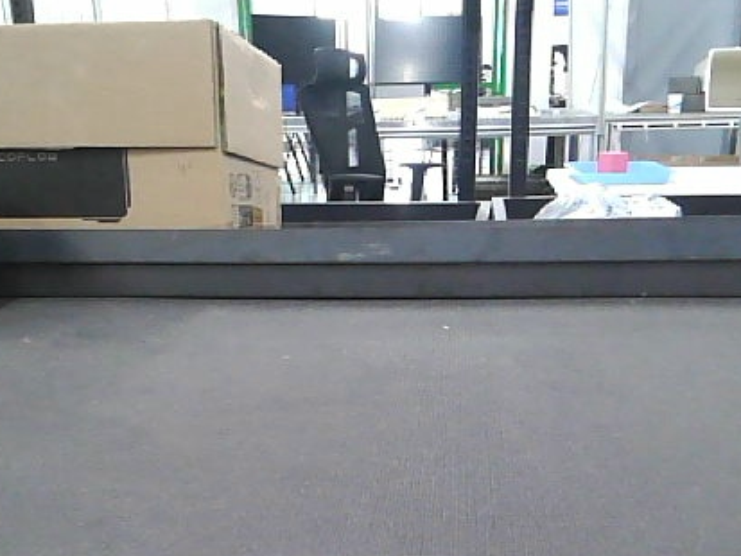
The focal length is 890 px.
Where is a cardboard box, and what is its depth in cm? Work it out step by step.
Pixel: (49, 124)
Endpoints: (47, 26), (47, 226)
Span in pixels = 226 - 26 = 200 px
Actual span: about 21.0 cm
Depth = focal length * actual span / span in pixels = 890 * 21.0 / 200 = 93.5 cm
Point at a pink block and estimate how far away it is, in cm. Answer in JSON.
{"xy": [612, 162], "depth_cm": 220.9}
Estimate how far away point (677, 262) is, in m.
0.902
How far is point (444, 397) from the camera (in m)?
0.661
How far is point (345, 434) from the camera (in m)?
0.602
